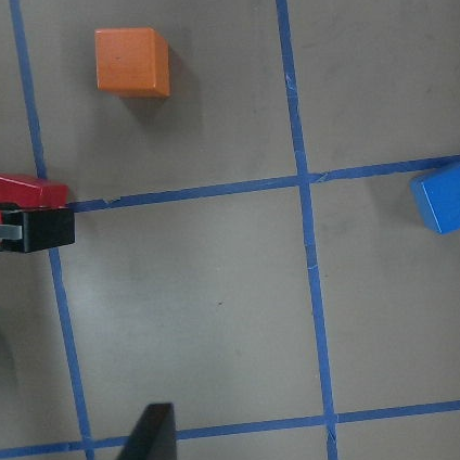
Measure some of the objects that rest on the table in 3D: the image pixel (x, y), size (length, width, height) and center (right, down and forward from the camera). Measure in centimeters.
- orange cube: [130, 62]; [5.5, 5.5, 4.9]; [-8.0, -14.3, 45.4] cm

